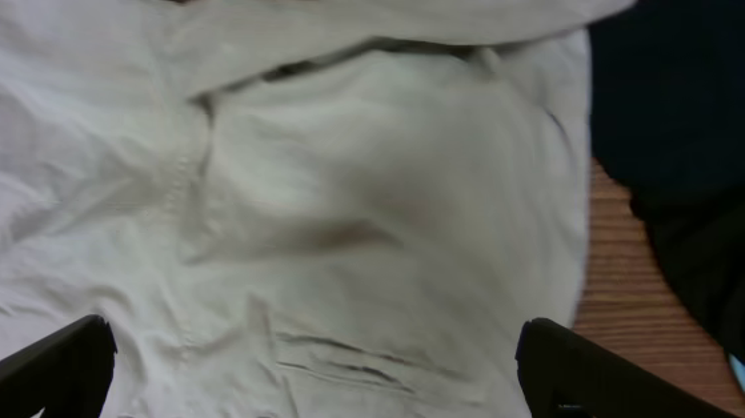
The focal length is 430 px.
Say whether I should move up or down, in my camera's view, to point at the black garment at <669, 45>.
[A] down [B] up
[B]
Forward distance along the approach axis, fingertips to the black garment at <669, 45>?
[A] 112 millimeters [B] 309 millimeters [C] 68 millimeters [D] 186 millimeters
[D]
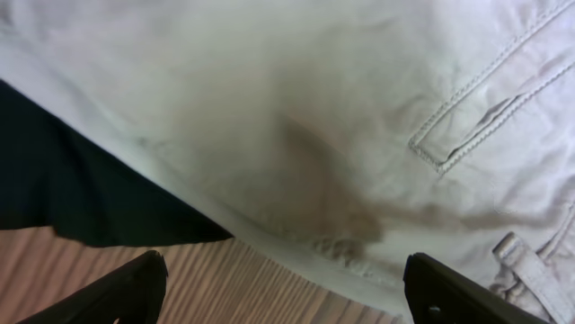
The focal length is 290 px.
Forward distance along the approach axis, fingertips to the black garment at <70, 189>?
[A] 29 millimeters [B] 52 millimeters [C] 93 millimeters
[B]
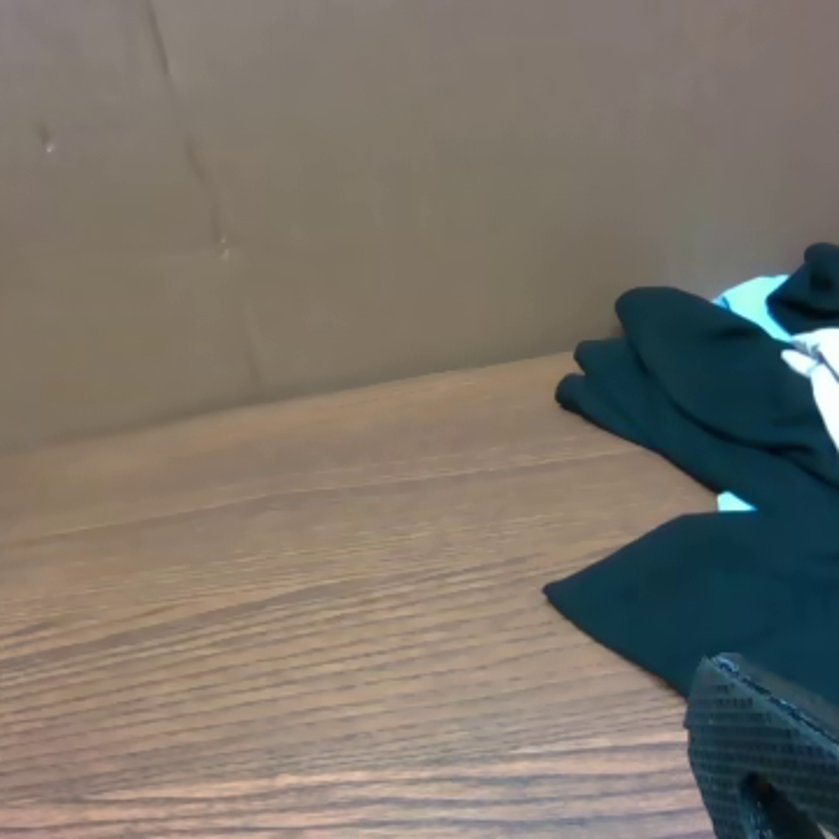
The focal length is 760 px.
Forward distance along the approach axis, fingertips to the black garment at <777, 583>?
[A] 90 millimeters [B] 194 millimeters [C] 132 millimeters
[B]
